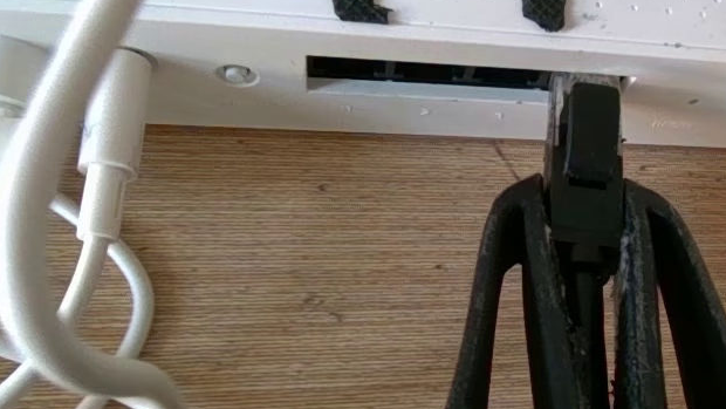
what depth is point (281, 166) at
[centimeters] roughly 15.9 cm
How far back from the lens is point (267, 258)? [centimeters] roughly 15.2 cm
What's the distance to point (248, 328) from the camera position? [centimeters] roughly 14.6 cm
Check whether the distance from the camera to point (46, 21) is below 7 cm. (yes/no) no
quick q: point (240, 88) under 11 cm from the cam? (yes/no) no
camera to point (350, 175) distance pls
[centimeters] roughly 15.9 cm
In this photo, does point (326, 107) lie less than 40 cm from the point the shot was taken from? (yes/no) yes
